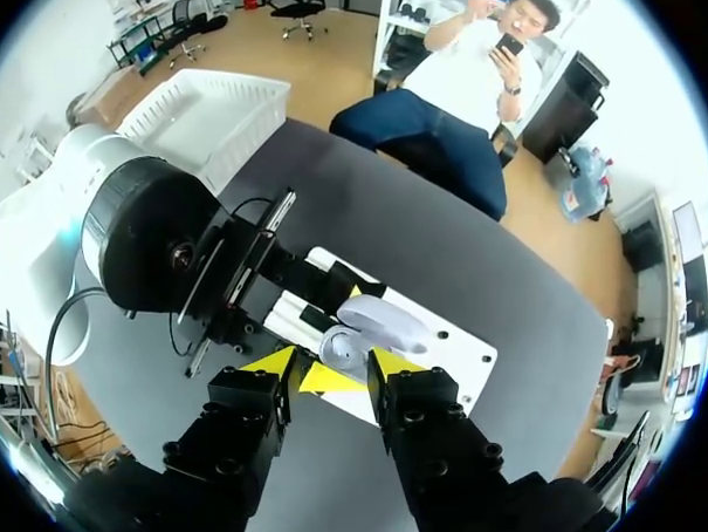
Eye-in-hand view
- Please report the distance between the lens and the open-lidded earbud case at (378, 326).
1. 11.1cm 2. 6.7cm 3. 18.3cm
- 1
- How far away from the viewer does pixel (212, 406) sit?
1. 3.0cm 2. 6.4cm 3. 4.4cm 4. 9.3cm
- 2
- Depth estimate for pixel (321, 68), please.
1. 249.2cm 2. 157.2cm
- 2
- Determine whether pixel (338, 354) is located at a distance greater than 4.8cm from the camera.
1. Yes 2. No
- 1
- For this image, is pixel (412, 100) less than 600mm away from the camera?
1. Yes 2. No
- 2
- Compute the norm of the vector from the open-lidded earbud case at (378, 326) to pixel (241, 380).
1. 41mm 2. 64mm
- 2
